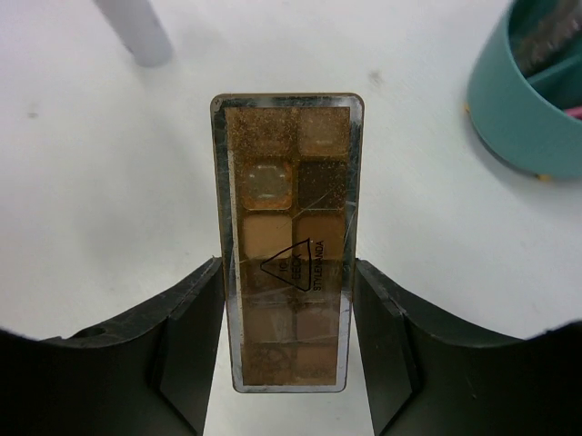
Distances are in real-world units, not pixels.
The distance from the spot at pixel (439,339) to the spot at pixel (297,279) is 8.0 centimeters.
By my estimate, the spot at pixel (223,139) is 12.4 centimeters from the camera.
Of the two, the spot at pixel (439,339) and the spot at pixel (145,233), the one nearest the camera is the spot at pixel (439,339).
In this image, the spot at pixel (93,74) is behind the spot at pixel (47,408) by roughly 33.4 centimeters.
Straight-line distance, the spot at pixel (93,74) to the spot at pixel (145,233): 19.4 centimeters.
